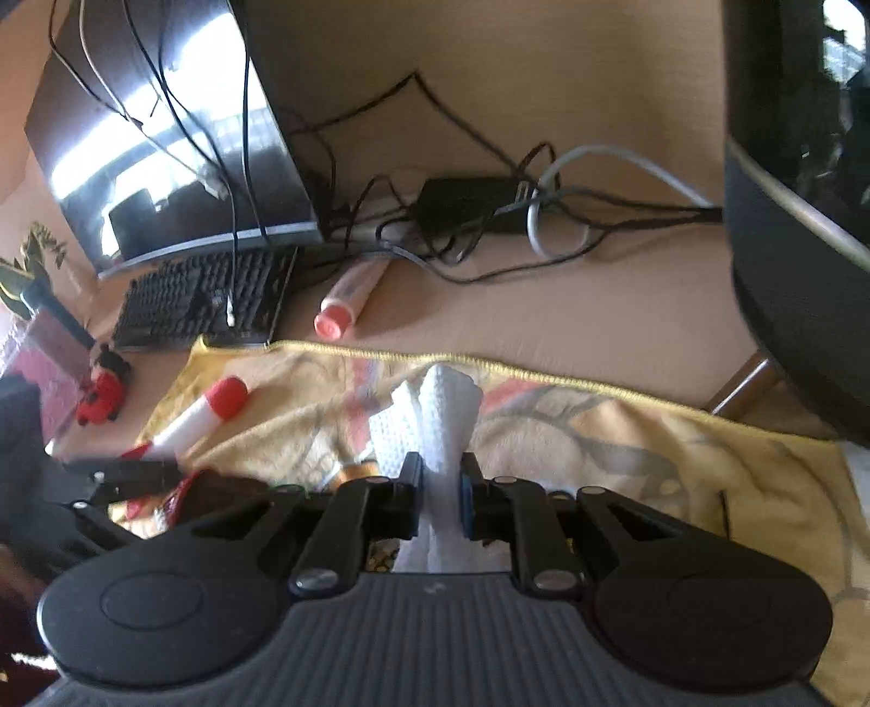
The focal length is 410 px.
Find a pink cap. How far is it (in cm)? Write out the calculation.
Position in the image: (330, 325)
Edges: (320, 335), (347, 308)
Size in the image = √((347 − 320)² + (335 − 308)²) = 38 px
Real size ≈ 3.3 cm
Depth = focal length × real size / size in the image = 410 × 3.3 / 38 = 35.6 cm
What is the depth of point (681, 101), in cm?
22.8
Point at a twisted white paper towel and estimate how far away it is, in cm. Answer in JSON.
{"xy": [433, 421], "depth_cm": 12.8}
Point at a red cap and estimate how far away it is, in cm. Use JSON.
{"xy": [228, 396], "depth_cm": 32.5}
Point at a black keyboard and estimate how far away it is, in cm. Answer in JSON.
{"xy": [176, 303], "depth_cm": 45.0}
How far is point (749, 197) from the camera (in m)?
0.126
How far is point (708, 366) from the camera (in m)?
0.218
